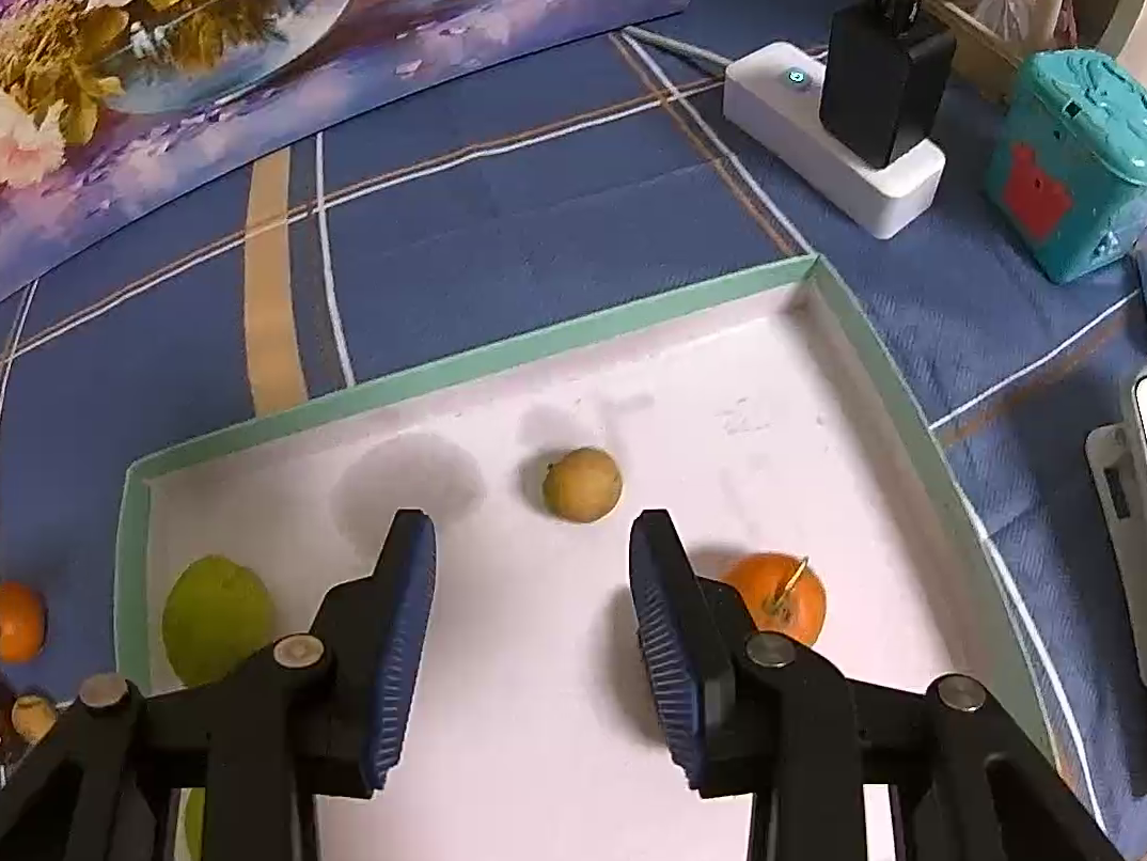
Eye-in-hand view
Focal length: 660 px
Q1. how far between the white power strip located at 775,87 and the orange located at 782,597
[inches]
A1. 9.4 in

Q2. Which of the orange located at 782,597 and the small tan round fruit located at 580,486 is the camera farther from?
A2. The small tan round fruit

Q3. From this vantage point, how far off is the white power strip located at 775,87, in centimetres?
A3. 28.5 cm

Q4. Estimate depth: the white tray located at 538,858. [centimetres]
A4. 16.3 cm

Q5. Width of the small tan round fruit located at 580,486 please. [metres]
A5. 0.026 m

